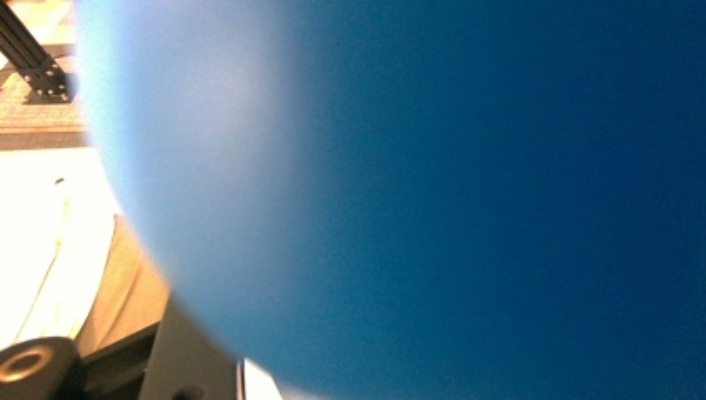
Please identify which of the surface at [22, 287] and the surface at [60, 95] is nearest the camera.
=> The surface at [22, 287]
need distance the surface at [79, 127] to the surface at [75, 314]
=> Approximately 125 centimetres
In this picture, how far from the camera is the surface at [75, 314]?
=> Approximately 32 centimetres
What depth would a depth sensor at the camera report for the surface at [64, 72]?
=> Approximately 135 centimetres
the camera and the surface at [39, 67] less than 80 centimetres apart? Write 1 for yes and 0 for no.
=> 0
